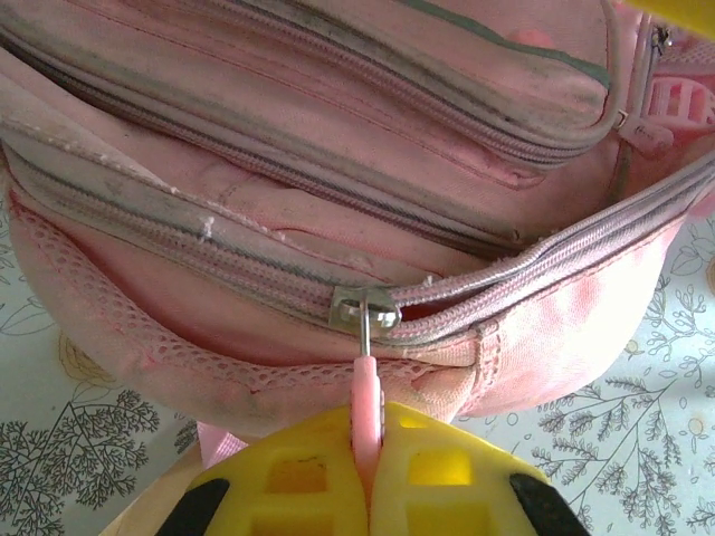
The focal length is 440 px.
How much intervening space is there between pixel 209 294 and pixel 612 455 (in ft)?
0.765

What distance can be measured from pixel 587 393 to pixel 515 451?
5.3 cm

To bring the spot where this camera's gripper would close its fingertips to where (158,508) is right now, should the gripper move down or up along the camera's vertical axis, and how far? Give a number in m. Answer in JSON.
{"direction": "down", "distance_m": 0.059}

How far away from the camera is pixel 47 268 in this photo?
0.104 m

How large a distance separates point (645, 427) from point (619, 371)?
0.105 ft

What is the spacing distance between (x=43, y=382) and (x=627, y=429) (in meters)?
0.292

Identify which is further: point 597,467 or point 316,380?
point 597,467

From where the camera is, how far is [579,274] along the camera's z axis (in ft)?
0.331

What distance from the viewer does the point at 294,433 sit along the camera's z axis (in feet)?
0.254

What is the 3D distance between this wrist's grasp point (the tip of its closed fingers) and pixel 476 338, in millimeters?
30

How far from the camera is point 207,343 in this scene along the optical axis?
101 mm

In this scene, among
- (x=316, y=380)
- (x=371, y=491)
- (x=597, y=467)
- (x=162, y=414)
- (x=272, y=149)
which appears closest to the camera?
(x=371, y=491)

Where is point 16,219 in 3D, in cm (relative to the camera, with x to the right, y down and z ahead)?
(-8.3, -1.2, 10.4)

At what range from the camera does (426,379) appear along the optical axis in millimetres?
98

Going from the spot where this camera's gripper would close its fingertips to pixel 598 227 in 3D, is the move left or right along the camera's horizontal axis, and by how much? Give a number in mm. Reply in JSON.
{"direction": "right", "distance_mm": 51}

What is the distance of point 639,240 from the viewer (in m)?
0.103

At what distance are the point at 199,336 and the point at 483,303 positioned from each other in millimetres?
65

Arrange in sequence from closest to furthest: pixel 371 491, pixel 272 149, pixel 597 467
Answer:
pixel 371 491 → pixel 272 149 → pixel 597 467

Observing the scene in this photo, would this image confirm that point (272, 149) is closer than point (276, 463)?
No

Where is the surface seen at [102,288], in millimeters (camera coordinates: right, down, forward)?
(-61, 5, 102)

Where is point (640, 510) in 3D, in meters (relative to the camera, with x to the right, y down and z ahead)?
(0.145, 0.126, 0.224)

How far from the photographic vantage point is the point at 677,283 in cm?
26.3

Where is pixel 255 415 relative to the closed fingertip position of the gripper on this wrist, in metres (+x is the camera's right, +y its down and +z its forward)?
(-0.026, -0.001, 0.005)

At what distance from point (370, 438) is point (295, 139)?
86mm

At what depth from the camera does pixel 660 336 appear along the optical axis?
0.252 m

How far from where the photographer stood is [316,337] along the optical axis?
9.5 centimetres

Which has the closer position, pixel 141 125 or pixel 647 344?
pixel 141 125
